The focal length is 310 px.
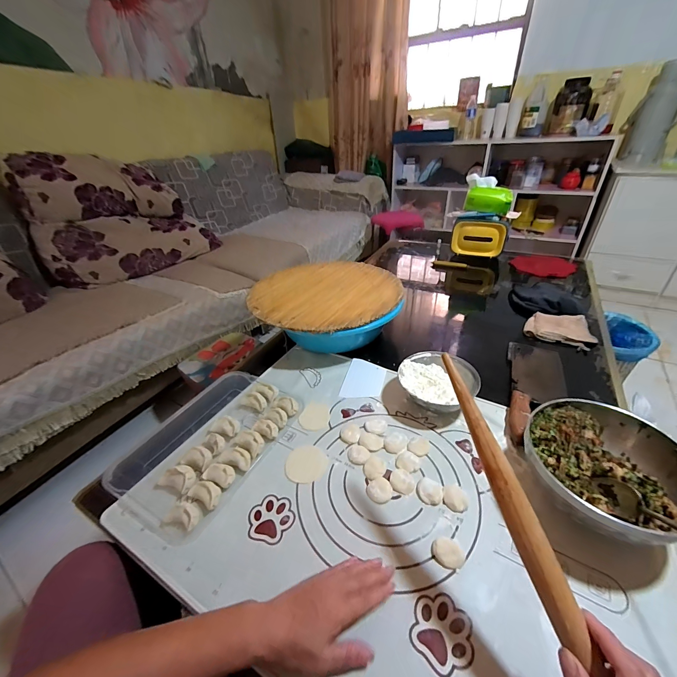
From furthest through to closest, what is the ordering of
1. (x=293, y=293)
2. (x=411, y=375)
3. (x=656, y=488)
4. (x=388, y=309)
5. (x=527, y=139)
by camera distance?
(x=527, y=139) → (x=293, y=293) → (x=388, y=309) → (x=411, y=375) → (x=656, y=488)

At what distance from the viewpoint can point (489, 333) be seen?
1401 millimetres

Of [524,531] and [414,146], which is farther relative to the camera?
[414,146]

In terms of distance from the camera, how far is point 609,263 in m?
2.045

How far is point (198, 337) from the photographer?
1233mm

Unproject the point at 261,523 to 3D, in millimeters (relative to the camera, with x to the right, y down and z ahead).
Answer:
(-113, 271, 454)

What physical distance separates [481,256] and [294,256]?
0.992m

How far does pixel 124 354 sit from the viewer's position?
100.7 centimetres

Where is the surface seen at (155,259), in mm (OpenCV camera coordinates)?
(-870, -377, 1480)

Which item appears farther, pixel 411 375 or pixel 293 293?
pixel 293 293

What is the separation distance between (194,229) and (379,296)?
1303 millimetres

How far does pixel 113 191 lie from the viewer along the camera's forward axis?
134.4cm

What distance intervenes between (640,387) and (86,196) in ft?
8.118

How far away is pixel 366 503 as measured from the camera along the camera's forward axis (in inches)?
18.44

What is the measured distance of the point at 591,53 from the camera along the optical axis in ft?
6.220

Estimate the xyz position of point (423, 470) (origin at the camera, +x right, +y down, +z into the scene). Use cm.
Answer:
(14.1, 21.8, 51.2)

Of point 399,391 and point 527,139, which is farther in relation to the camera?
point 527,139

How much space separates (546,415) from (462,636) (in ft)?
1.026

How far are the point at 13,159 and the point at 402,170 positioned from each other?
2257mm

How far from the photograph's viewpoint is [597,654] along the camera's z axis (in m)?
0.257

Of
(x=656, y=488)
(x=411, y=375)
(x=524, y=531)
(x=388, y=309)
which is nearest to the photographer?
(x=524, y=531)

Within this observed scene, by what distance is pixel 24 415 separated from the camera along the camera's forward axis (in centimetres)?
80.4

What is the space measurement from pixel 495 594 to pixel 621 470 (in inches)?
9.32
